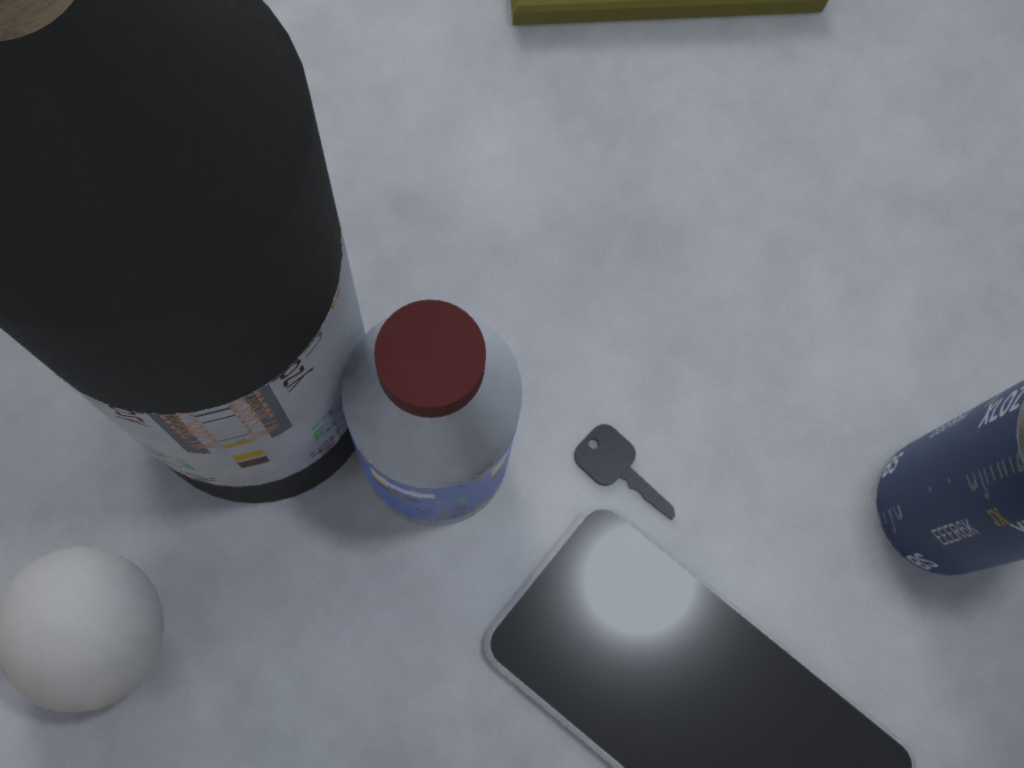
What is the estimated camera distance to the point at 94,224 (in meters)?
0.24

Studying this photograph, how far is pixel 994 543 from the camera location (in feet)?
1.36

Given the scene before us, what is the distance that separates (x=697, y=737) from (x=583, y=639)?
53 millimetres

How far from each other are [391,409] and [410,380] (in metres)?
0.02

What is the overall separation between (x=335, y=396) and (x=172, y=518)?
0.11 m

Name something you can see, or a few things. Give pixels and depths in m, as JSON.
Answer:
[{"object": "key", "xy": [616, 465], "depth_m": 0.489}]

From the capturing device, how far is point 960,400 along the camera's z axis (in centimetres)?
50.4

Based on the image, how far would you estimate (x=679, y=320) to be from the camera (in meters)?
0.51

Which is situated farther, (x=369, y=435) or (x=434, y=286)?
(x=434, y=286)

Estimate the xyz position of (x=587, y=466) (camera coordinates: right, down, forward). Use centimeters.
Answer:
(2.9, 3.1, 48.8)

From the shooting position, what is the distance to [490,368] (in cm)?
37.0

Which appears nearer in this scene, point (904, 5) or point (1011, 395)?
point (1011, 395)

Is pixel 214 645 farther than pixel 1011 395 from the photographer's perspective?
Yes

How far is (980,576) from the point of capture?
0.49 m

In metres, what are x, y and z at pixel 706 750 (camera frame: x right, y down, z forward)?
(0.069, 0.131, 0.460)

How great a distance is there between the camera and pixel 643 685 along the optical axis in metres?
0.47

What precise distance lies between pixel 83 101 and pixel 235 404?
12.9 centimetres

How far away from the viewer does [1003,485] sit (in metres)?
0.38
